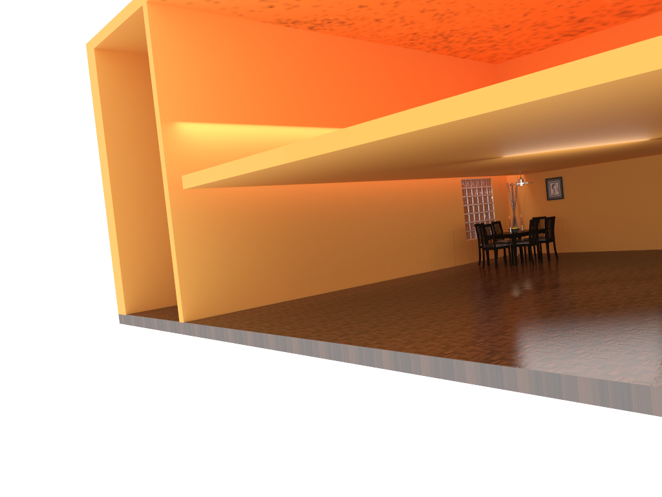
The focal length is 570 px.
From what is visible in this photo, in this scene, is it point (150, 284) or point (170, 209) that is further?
point (150, 284)

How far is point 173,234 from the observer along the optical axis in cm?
753

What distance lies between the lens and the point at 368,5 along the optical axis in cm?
835

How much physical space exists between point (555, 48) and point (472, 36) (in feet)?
7.52

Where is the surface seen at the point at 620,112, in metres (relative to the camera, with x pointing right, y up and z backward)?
(2.25, 1.06, -4.45)

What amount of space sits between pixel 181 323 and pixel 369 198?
395 cm

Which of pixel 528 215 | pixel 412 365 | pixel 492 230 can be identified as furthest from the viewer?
pixel 528 215

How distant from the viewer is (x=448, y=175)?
9827mm

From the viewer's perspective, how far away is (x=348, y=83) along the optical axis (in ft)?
31.7

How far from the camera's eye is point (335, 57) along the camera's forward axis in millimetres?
9516

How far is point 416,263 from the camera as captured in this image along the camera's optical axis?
34.9 feet

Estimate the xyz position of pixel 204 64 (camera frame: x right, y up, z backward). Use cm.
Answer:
(-175, 254, -792)

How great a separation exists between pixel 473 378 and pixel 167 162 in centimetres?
508

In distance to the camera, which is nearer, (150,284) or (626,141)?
(626,141)

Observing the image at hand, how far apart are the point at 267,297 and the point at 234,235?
1.06 meters

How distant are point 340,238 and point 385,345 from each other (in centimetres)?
463

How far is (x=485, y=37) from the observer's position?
34.5 ft

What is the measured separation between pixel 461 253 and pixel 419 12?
476 cm

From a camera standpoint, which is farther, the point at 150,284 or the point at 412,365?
the point at 150,284

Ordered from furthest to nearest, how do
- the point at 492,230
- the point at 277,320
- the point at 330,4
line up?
the point at 492,230
the point at 330,4
the point at 277,320

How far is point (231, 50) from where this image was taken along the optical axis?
8207 millimetres

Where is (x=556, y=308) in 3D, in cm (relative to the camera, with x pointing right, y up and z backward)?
(229, -61, -582)

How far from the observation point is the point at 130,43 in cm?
890
